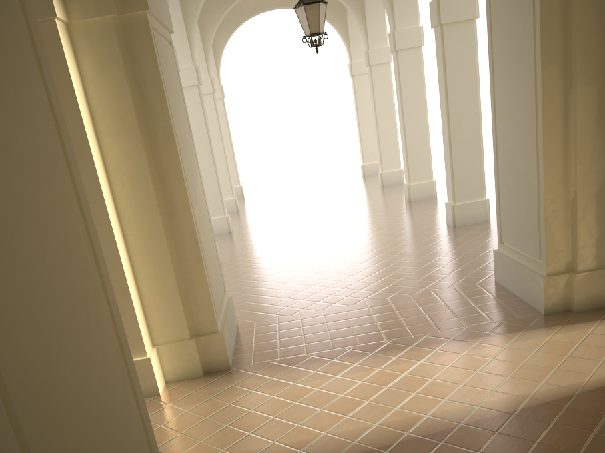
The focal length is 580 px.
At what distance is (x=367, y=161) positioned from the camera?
22.8m

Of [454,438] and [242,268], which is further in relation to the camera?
[242,268]

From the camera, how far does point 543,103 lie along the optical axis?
6.04m

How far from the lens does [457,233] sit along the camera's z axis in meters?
10.9

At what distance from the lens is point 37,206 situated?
89.9 inches

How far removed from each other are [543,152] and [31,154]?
16.9 ft

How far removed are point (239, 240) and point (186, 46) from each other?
15.1ft

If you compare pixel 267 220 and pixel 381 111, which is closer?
pixel 267 220

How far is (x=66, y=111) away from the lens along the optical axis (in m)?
5.42

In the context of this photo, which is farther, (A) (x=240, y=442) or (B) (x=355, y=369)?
(B) (x=355, y=369)

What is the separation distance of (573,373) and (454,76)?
7.30m

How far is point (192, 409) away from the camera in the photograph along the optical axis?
17.8 feet

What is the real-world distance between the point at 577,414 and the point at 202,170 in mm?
11905

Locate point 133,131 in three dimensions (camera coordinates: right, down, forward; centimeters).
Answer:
(-161, -88, 578)

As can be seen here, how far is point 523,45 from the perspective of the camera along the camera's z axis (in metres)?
6.33

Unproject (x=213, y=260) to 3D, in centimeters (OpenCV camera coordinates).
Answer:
(-105, 40, 690)

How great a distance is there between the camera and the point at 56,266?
2319 mm

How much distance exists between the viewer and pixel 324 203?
1751cm

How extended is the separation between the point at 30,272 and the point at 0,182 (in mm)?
316

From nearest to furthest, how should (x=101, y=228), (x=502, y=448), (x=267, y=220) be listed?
(x=502, y=448) < (x=101, y=228) < (x=267, y=220)

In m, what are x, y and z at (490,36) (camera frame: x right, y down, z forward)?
(2.16, -2.15, 7.19)

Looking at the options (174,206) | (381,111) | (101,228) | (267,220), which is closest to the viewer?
(101,228)

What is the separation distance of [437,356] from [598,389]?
154 cm
